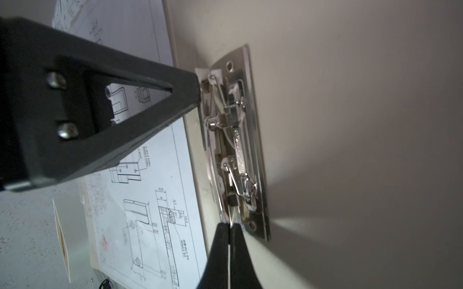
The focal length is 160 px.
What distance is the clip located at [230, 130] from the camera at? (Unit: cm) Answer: 9.2 centimetres
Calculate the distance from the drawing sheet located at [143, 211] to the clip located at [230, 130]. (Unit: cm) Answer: 14.0 centimetres
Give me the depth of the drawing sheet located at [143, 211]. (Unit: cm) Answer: 16.9 centimetres
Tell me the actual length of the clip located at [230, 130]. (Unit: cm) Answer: 9.2 centimetres
